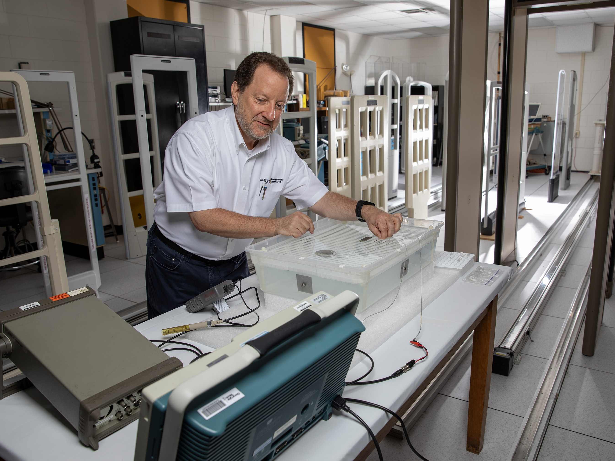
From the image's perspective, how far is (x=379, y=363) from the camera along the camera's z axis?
3.63ft

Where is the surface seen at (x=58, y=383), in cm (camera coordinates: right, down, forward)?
(-44, 27, 86)

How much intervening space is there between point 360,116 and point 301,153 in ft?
3.92

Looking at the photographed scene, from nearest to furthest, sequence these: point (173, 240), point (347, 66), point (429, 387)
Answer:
point (173, 240)
point (429, 387)
point (347, 66)

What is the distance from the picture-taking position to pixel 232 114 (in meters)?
1.66

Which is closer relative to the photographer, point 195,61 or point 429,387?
point 429,387

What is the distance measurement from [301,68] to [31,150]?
279 centimetres

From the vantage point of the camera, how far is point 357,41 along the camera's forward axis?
8.91 meters

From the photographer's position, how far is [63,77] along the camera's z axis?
3.41 m

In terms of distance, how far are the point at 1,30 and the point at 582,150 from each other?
28.6 ft

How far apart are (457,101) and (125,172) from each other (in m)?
3.44

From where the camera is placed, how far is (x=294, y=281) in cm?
134

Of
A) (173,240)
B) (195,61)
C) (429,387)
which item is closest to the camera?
(173,240)

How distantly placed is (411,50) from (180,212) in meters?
9.48

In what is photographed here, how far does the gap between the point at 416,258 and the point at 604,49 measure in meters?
8.73

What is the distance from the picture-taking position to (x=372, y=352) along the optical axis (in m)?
1.16

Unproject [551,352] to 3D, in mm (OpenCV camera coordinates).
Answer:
(1272, 637, 2440)

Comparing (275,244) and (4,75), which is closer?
(275,244)

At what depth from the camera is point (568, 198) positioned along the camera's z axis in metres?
6.13

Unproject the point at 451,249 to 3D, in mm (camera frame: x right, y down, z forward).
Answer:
(860, 116, 2823)

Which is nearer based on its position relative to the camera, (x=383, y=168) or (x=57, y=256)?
(x=57, y=256)

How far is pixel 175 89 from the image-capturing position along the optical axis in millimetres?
4969

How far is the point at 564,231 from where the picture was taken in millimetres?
4679
